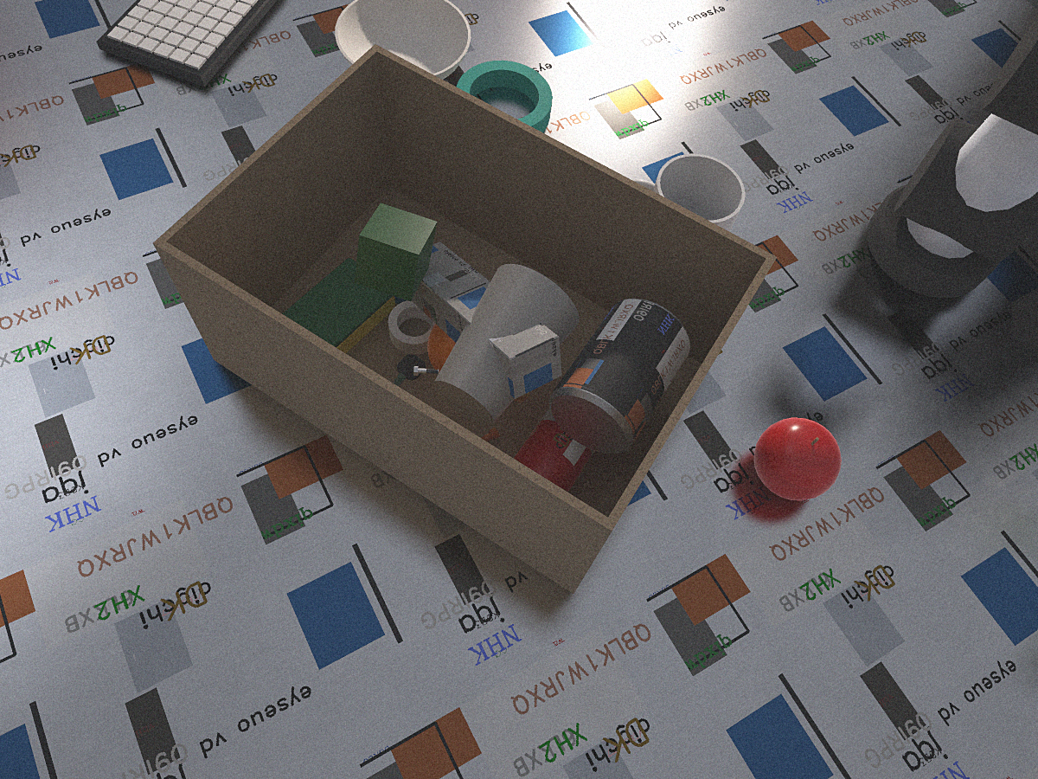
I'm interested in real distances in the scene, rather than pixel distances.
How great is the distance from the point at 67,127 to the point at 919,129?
0.941m

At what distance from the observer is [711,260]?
64.4cm

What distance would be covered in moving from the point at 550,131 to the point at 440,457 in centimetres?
46.3

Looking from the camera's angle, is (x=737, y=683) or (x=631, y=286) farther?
(x=631, y=286)

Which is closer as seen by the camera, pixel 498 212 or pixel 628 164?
pixel 498 212

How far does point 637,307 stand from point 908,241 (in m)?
0.353

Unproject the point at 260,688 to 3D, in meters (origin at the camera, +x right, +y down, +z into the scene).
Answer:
(-0.193, 0.224, 0.600)

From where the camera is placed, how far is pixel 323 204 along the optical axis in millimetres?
734

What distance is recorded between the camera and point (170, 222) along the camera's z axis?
0.787 metres

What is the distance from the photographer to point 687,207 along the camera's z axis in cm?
82.5

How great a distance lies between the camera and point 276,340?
0.583 metres

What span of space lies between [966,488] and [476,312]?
476 millimetres

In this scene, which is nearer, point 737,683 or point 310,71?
point 737,683

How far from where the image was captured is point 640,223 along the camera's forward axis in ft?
2.159

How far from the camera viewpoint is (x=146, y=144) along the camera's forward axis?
82.9cm

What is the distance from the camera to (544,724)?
1.983 ft

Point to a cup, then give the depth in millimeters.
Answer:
(496, 318), 593 millimeters

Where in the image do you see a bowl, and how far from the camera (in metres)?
(406, 32), 0.927 metres

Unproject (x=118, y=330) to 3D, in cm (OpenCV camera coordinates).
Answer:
(-36.4, -5.4, 72.8)
